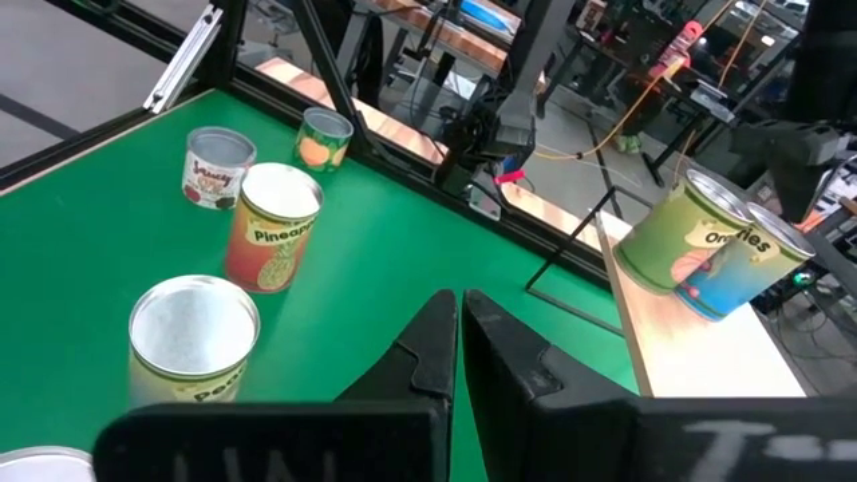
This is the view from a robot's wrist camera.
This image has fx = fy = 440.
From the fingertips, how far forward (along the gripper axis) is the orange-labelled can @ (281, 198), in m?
0.245 m

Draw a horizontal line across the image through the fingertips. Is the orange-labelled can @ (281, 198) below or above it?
Above

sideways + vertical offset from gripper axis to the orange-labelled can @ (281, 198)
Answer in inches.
Left 5.0 in; down 1.5 in

